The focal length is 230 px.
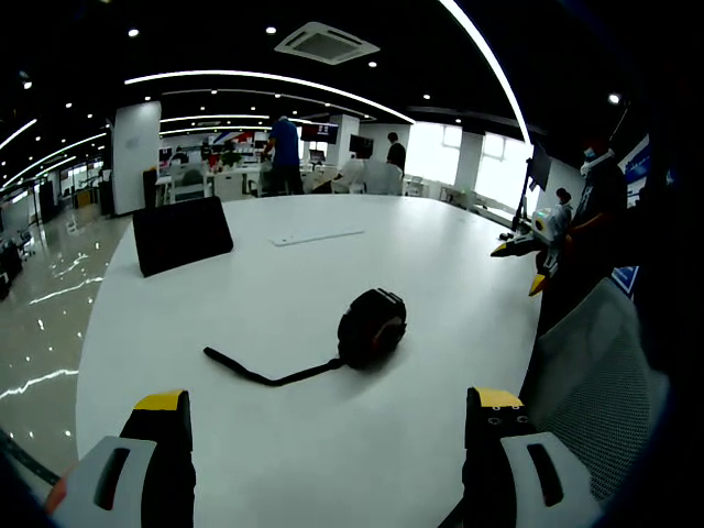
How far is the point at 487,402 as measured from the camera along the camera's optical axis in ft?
0.258

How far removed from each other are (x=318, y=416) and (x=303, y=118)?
8214mm

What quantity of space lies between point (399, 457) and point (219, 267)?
0.448m

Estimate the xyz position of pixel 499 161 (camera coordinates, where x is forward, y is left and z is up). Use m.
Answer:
(4.120, -3.846, 2.868)

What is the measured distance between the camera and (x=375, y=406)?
227mm

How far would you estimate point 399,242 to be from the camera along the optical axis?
70.4 centimetres

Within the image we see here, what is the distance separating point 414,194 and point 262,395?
6167 mm

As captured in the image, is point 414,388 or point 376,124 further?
point 376,124

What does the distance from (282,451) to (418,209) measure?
1.408 meters

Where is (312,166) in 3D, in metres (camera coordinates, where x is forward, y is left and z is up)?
(3.454, 0.440, 1.833)

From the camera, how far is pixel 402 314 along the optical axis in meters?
0.269

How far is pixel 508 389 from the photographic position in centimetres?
24.5

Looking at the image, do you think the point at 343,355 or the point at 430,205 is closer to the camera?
the point at 343,355

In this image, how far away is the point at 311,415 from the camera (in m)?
0.210

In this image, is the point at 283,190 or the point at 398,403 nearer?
the point at 398,403

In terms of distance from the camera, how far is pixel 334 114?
6.025 metres

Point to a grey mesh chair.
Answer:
(600,364)

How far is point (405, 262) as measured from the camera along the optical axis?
0.577m
